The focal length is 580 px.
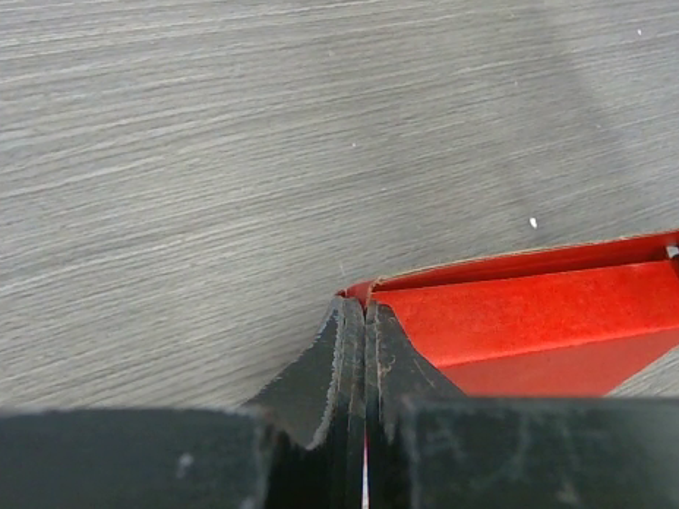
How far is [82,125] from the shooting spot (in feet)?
0.79

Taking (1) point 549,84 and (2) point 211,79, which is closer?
(2) point 211,79

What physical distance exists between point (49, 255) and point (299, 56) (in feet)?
0.47

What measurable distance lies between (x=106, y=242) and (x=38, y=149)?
4.7 centimetres

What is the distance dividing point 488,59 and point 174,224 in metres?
0.19

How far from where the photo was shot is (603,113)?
1.037 feet

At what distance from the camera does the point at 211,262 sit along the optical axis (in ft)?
0.77

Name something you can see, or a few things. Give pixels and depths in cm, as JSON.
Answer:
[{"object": "box", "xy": [553, 326], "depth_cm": 17.0}]

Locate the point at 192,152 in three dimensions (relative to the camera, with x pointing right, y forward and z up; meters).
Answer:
(-0.062, 0.248, 0.043)

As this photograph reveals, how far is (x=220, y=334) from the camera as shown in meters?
0.22

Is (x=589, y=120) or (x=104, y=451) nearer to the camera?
(x=104, y=451)

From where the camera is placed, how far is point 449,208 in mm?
269

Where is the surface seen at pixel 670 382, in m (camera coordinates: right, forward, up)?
(0.158, 0.263, -0.061)

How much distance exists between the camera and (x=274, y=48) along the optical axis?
27.8 centimetres

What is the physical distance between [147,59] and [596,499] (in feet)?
0.88

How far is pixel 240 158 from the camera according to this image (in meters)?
0.25

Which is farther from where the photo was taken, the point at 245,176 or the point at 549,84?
the point at 549,84

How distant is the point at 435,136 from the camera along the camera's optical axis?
0.925ft
